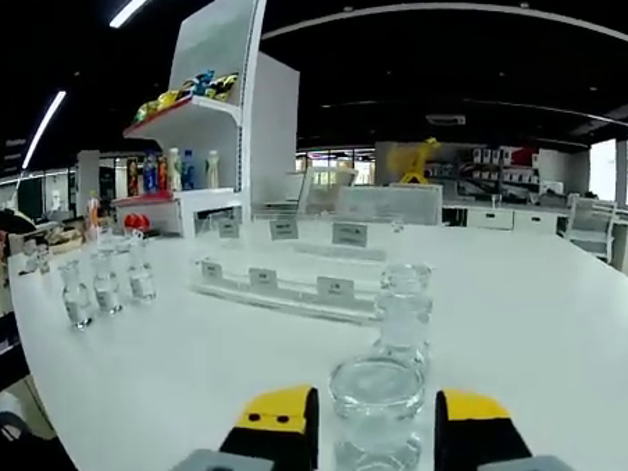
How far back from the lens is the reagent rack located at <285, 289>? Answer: approx. 0.405 m
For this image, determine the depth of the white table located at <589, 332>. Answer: approx. 0.225 m
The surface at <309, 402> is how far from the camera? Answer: approx. 0.091 m
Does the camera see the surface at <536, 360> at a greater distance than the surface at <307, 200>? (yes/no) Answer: no
